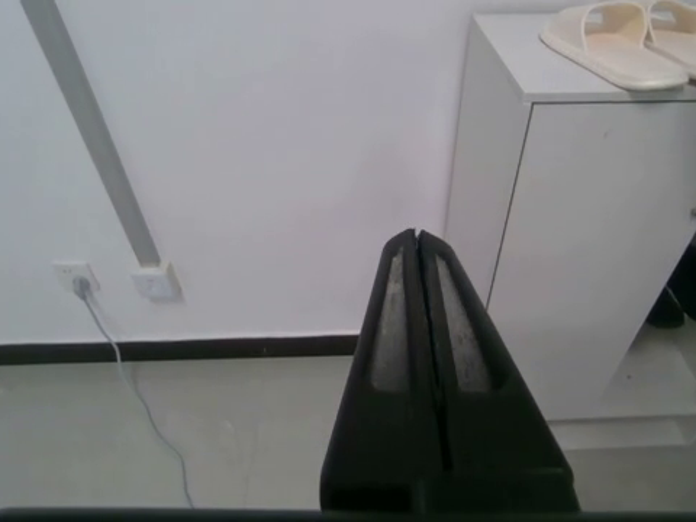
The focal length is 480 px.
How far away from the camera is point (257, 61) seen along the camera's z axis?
74.1 centimetres

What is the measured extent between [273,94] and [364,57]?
6.28 inches

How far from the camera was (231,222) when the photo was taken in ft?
3.073

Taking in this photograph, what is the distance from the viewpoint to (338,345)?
117.8cm

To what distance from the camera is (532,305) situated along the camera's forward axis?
2.252ft

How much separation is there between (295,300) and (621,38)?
0.791 metres

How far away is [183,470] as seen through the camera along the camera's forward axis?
1016mm

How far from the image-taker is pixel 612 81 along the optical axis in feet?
1.569

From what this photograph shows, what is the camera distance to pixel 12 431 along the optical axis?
1079 mm

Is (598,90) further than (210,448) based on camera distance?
No

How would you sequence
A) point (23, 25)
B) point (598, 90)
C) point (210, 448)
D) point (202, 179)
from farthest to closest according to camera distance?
point (210, 448) > point (202, 179) > point (23, 25) > point (598, 90)

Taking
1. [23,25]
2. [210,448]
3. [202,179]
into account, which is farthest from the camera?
[210,448]

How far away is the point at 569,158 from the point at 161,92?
62.0 cm

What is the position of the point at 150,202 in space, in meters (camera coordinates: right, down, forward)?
(-0.370, -0.109, 0.900)

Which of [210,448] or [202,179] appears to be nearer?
[202,179]

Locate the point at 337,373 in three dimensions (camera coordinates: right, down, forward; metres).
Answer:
(-0.029, 0.277, 1.159)

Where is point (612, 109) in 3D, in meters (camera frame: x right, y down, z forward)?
(0.280, -0.161, 0.481)

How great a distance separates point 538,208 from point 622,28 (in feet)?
0.791

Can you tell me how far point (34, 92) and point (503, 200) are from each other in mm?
736

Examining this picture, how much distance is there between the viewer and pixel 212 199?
35.46 inches

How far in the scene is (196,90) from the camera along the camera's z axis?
76.8cm

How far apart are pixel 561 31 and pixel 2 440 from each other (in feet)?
4.362

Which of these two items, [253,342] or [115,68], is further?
[253,342]
